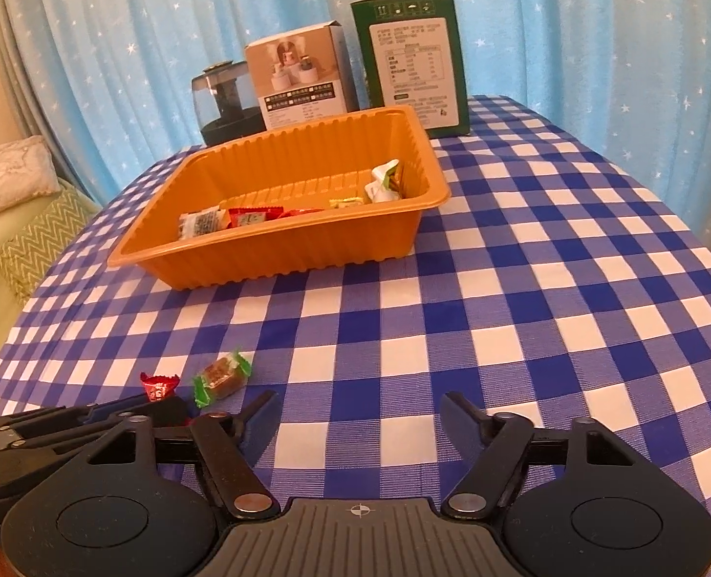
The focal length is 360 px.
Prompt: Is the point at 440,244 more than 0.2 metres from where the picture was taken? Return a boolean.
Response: True

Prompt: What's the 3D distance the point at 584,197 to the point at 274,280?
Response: About 0.302 metres.

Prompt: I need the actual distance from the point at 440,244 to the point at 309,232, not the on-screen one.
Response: About 0.106 metres.

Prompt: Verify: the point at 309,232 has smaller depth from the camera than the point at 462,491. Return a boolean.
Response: False

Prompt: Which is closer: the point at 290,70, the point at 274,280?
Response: The point at 274,280.

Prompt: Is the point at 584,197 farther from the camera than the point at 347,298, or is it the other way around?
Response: The point at 584,197.

